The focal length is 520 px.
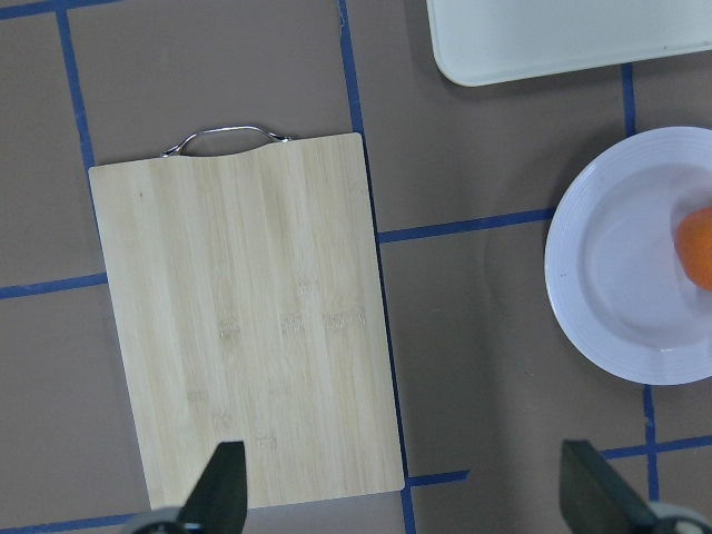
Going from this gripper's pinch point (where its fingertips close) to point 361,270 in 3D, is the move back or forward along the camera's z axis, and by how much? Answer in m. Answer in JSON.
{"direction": "forward", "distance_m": 0.310}

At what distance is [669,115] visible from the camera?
45.6 cm

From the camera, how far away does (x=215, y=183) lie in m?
0.461

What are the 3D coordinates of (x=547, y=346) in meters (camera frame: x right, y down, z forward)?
(0.177, 0.073, 0.484)

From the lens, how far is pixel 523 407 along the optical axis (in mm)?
492

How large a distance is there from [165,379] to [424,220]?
0.283 m

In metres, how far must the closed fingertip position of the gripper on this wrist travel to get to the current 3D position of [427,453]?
0.363

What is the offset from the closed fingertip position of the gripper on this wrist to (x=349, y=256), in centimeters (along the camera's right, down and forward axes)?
(-2.1, -6.9, 30.9)

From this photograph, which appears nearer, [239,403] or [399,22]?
[399,22]

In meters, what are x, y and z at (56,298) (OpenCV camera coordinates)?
(-0.282, 0.028, 0.480)

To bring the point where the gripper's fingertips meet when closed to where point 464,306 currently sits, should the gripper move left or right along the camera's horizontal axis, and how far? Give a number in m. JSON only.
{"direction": "right", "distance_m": 0.086}

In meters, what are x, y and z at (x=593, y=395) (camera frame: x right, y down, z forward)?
(0.223, 0.120, 0.490)

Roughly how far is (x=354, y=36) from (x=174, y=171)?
199 millimetres

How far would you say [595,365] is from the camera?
486 millimetres

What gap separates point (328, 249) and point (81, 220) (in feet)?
0.745

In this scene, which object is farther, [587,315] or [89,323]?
[89,323]

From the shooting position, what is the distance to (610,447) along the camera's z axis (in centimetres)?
49.7

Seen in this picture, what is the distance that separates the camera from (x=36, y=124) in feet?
1.507

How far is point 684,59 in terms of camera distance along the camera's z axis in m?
0.450

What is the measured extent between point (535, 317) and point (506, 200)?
11.2cm

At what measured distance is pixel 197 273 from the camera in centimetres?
47.0

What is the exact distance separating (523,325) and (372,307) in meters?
0.142

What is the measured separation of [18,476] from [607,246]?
0.601 m

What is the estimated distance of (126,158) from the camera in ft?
1.519

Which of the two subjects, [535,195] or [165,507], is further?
[165,507]
